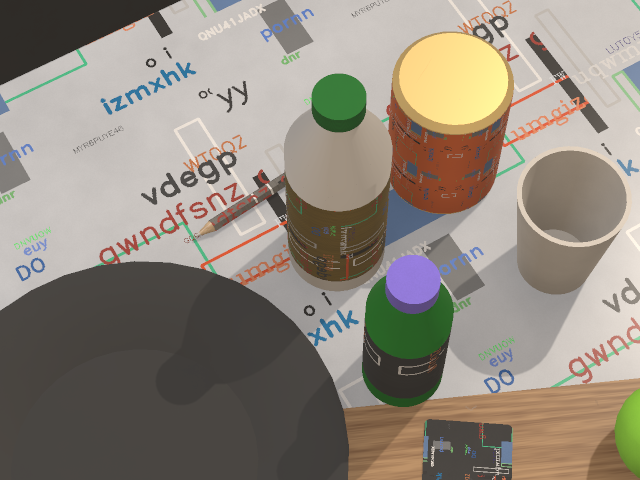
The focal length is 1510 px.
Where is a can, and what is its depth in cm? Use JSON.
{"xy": [448, 120], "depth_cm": 89.8}
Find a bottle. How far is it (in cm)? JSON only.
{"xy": [406, 332], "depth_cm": 84.3}
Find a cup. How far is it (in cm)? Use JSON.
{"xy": [568, 212], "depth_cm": 96.6}
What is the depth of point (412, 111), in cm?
90.2
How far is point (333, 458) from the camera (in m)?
0.900
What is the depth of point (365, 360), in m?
0.909
